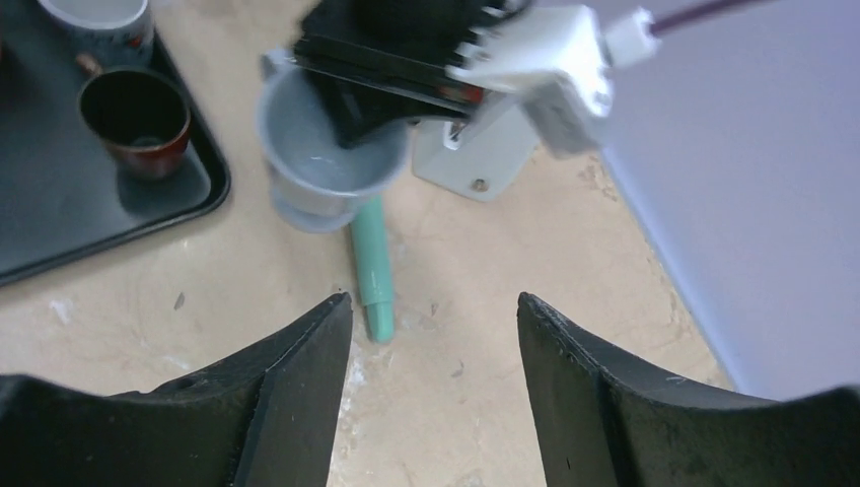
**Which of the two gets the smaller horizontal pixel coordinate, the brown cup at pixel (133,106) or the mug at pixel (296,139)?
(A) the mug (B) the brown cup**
(B)

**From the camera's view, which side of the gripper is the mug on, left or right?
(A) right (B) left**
(B)

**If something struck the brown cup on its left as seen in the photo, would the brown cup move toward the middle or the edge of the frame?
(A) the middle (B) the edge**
(A)

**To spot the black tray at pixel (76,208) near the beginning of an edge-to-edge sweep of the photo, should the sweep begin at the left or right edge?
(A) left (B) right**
(A)

